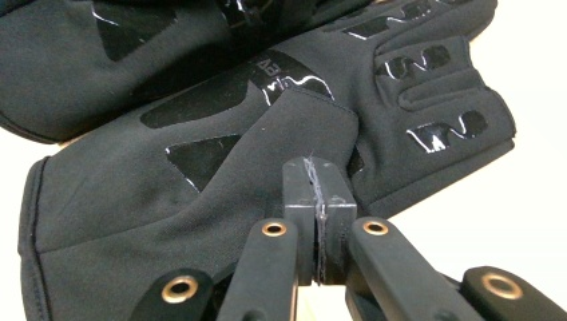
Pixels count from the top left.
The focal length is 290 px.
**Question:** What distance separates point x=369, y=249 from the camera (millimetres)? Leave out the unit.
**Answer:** 61

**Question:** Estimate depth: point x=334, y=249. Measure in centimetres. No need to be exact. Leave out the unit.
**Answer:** 7

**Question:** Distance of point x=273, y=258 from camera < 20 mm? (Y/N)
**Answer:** N

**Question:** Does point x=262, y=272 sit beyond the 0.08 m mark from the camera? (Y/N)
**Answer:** N

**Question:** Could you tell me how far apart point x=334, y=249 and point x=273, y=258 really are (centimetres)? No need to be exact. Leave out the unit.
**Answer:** 2

